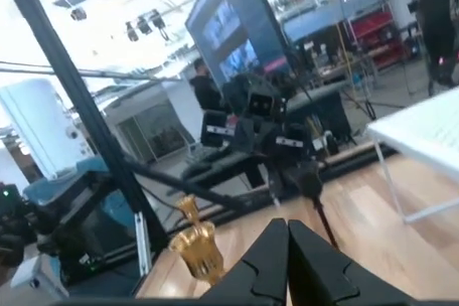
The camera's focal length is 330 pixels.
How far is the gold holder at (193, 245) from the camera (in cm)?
20.4
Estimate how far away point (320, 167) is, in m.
0.796
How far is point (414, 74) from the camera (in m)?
4.663
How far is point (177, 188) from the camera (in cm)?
77.1
